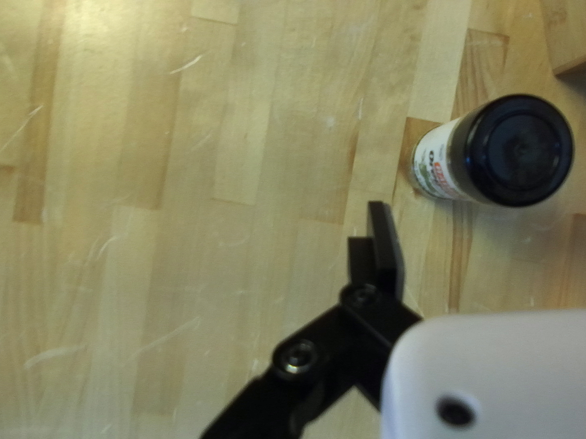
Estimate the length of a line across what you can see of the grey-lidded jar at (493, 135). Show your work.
Physical size ≈ 4.1 cm
Opposite edges: (485, 202), (498, 99)
Size in pixels = sqrt((498 - 485)^2 + (202 - 99)^2) = 104 px
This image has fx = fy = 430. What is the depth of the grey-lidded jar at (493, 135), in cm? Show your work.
Depth = focal length * physical size / size in pixels = 430 * 4.1 / 104 = 17.0 cm
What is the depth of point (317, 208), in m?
0.27
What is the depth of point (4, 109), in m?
0.25
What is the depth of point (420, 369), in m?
0.07
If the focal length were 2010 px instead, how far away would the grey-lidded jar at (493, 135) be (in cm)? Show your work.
Depth = focal length * physical size / size in pixels = 2010 * 4.1 / 104 = 79.2 cm
